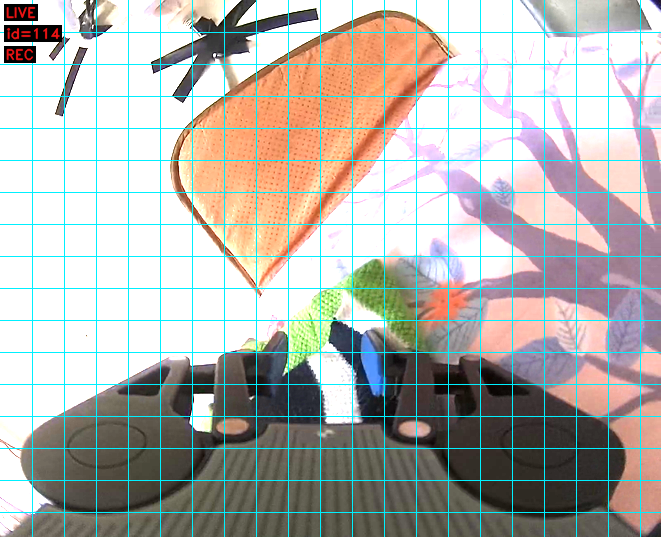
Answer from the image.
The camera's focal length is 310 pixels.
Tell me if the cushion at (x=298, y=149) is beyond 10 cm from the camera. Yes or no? Yes.
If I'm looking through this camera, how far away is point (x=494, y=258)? 12.9 cm.
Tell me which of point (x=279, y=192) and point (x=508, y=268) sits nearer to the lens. Point (x=508, y=268).
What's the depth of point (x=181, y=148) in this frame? 30.7 cm.
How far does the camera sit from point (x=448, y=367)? 8.8 cm.
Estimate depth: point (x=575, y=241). 9.3 cm.
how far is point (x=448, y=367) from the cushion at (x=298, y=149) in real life 29.4 cm.
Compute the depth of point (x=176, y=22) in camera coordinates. 23.3 cm.
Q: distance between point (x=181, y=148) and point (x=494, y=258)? 33.0 cm.
